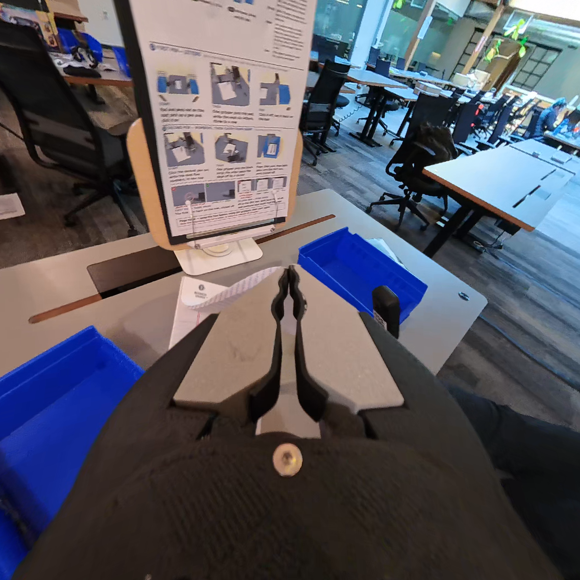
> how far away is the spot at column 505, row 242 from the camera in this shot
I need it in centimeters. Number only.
285.8
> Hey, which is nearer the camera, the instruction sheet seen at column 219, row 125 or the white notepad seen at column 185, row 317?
instruction sheet
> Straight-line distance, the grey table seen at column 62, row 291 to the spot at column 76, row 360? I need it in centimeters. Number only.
22.5
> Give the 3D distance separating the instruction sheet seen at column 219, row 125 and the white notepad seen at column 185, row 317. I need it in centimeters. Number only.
36.1
